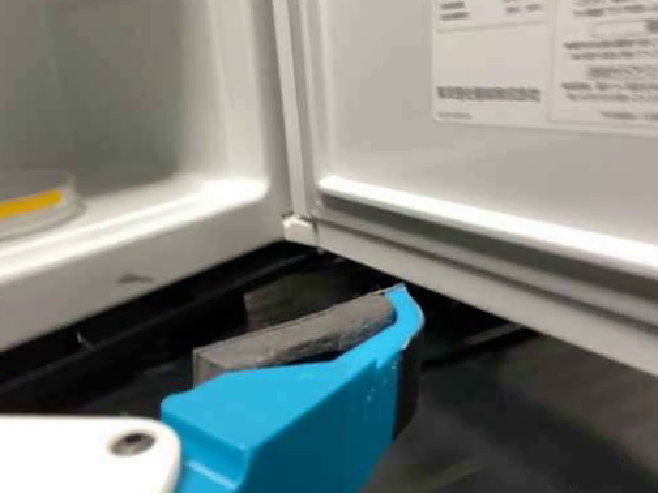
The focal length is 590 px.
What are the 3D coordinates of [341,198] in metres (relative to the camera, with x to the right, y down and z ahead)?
(0.007, -0.027, 0.329)

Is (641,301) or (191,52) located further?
(191,52)

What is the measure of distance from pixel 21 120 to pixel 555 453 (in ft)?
1.59

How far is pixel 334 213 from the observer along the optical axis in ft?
1.11

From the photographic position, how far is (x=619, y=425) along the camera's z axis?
24.1cm

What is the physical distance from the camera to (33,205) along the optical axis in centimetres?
31.5

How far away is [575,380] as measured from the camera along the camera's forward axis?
27.2 centimetres

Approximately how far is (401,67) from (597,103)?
3.80 inches

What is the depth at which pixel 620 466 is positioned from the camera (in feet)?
0.72

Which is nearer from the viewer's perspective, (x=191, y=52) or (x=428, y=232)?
(x=428, y=232)

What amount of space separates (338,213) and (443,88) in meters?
0.11

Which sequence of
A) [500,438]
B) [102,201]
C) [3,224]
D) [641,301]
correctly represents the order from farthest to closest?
1. [102,201]
2. [3,224]
3. [500,438]
4. [641,301]

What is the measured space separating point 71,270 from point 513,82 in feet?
0.71

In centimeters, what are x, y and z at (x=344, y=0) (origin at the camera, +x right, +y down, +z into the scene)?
(0.7, -12.2, 28.8)

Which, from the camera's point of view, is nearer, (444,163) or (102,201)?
(444,163)

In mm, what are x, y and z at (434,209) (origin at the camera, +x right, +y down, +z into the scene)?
(47, -17, 264)

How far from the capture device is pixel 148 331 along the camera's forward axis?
0.31 m

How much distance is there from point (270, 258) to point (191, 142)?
104 millimetres

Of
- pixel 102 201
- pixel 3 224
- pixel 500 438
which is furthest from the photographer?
pixel 102 201

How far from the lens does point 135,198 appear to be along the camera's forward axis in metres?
0.38

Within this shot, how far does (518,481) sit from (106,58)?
41.5 cm

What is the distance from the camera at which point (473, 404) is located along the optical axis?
0.26 m

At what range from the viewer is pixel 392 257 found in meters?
0.31
